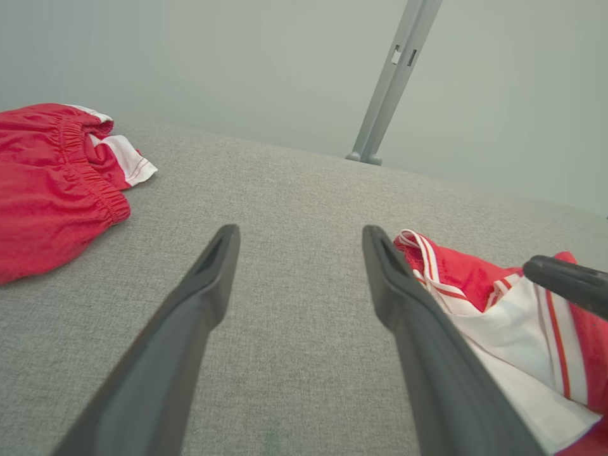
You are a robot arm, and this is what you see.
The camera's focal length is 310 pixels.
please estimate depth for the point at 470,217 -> Roughly 15.2 in.
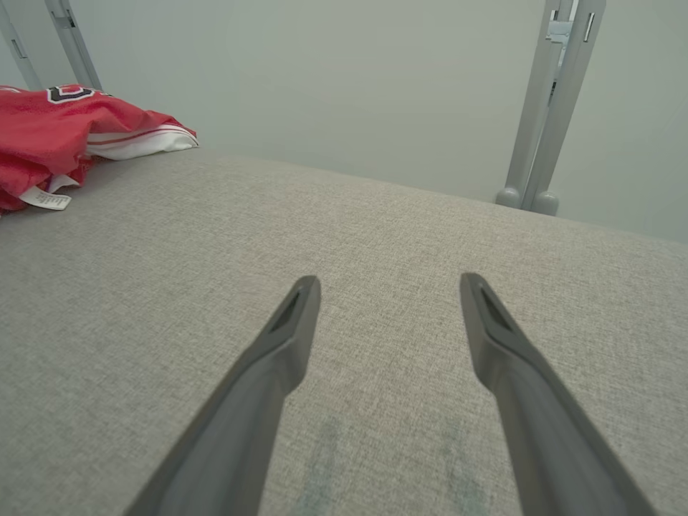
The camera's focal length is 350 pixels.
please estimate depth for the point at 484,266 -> Roughly 8.6 in.
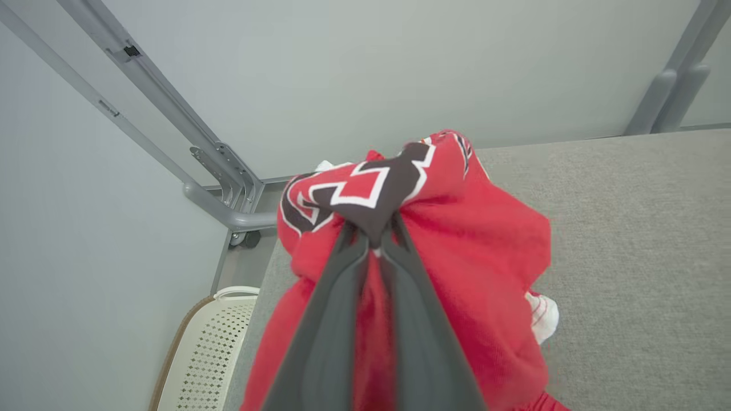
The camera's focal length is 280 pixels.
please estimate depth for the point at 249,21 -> Roughly 16.2 in.
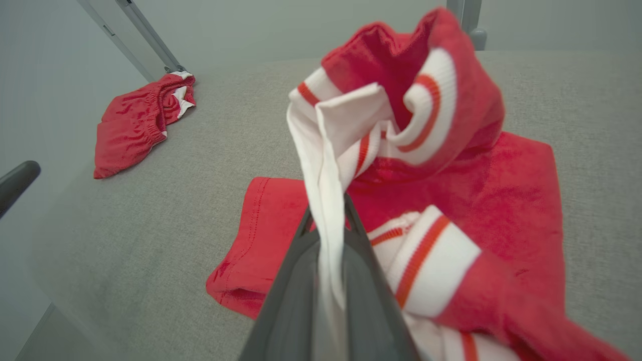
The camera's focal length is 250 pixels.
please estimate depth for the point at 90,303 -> Roughly 10.1 in.
